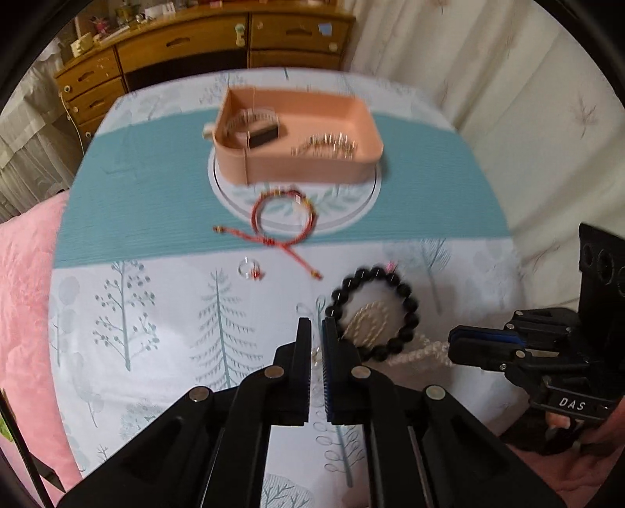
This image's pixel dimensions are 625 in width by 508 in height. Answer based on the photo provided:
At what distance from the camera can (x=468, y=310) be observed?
23.2 centimetres

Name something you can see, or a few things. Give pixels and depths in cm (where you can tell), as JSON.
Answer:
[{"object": "small ring", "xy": [249, 269]}, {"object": "pink tray", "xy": [308, 164], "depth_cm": 21.6}, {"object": "red cord bracelet", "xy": [281, 219]}, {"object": "black bead bracelet", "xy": [375, 308]}, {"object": "wooden dresser", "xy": [195, 43]}]

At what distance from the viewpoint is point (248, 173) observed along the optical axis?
219 mm

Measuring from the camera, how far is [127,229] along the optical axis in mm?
199

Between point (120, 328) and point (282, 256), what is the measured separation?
0.175m

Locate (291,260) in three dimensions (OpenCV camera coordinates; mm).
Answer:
(-18, -4, 217)

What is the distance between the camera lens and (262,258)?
8.42 inches

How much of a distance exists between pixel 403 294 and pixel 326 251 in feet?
0.275

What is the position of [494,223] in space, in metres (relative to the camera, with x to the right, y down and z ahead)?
(0.286, -0.065, 0.291)

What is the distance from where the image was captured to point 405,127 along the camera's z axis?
0.323m

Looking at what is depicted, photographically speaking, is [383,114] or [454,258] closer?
[454,258]

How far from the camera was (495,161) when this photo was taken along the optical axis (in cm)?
29.5

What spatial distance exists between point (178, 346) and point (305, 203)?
18.0 centimetres

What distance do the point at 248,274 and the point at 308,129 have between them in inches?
8.01

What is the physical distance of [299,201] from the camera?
0.240m

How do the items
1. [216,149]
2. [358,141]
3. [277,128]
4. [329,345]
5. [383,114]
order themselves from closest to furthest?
[329,345] < [216,149] < [277,128] < [358,141] < [383,114]

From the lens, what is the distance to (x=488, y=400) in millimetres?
199

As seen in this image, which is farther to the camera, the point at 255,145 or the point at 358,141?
the point at 358,141
